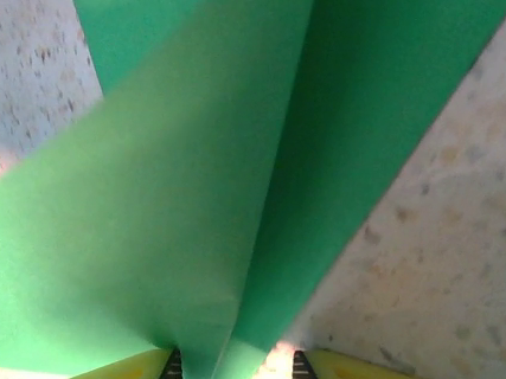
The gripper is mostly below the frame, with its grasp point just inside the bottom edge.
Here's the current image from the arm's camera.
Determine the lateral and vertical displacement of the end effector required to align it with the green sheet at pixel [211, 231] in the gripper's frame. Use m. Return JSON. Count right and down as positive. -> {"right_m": -0.005, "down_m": -0.028}
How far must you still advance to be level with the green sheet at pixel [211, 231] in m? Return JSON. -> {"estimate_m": 0.008}
